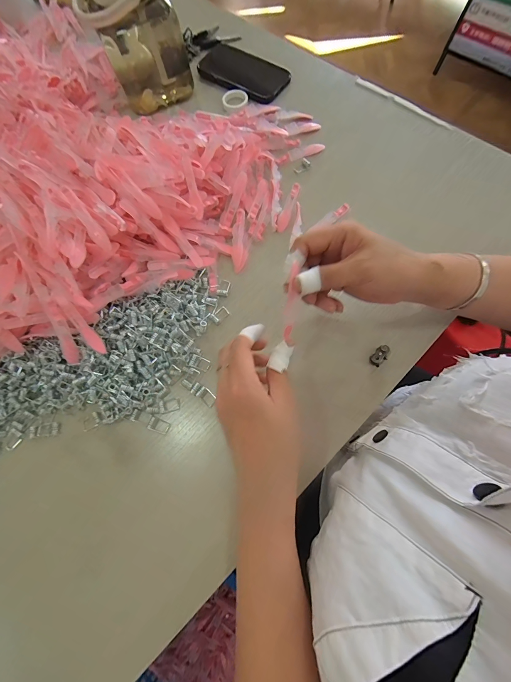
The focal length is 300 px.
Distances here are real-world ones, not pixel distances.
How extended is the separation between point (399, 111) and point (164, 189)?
379mm

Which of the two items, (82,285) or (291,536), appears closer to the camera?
(291,536)

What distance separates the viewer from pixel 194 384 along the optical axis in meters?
0.337

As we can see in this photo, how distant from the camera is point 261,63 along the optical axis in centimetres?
49.5

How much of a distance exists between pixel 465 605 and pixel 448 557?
20mm

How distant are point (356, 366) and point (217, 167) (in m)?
0.322

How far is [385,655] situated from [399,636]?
0.037ft

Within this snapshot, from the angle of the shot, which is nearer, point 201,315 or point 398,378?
point 398,378

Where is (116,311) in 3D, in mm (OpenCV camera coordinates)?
(-165, -35, 354)

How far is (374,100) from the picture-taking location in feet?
1.534

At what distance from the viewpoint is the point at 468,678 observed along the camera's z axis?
0.423 feet

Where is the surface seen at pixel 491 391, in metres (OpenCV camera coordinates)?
(0.162, 0.035, 0.205)

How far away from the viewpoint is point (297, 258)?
0.846 ft

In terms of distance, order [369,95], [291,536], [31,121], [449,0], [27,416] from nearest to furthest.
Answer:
[291,536], [27,416], [31,121], [369,95], [449,0]

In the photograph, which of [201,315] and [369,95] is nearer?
[201,315]

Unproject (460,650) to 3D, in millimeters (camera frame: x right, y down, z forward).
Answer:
(93, 140, 135)

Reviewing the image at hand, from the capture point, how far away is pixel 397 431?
9.53 inches

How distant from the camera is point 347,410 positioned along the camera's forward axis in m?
0.319

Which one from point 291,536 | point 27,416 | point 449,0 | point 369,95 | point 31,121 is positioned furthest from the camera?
point 449,0

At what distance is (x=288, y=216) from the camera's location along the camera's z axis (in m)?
0.400

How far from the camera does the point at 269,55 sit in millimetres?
483

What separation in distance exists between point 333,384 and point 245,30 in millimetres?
641

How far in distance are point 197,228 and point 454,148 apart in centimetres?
39.2
